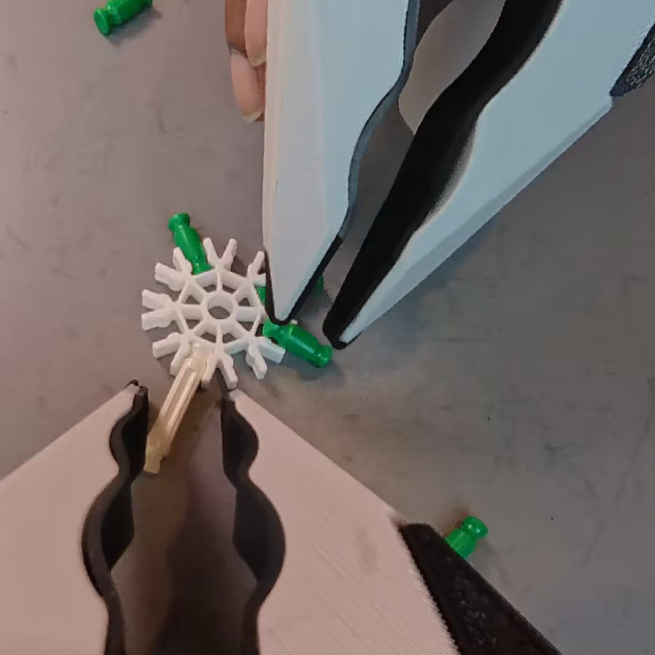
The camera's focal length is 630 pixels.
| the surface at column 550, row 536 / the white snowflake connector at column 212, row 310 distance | 4 in |
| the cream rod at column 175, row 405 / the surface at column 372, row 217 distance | 3 in |
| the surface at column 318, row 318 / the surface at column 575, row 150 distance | 4 in |
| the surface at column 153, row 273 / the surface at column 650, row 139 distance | 6 in |
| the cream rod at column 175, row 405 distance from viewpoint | 6 in |
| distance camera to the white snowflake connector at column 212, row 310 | 6 in |
